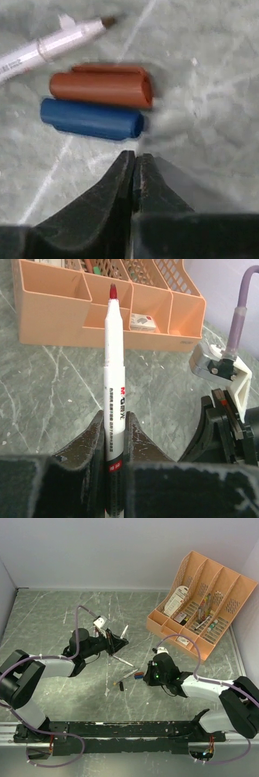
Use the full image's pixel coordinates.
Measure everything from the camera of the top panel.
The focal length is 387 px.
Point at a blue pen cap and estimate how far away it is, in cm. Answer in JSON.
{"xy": [91, 119], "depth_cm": 14.7}
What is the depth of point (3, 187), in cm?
18.4
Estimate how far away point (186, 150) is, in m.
0.146
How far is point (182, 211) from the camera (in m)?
0.089
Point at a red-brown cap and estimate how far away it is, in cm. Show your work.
Pixel: (102, 88)
Edge pixels: (51, 76), (152, 88)
Size in pixels = sqrt((152 - 51)**2 + (88 - 76)**2) = 102 px
True size ~ 4.0 cm
Depth = focal length * true size / size in pixels = 387 * 4.0 / 102 = 15.2 cm
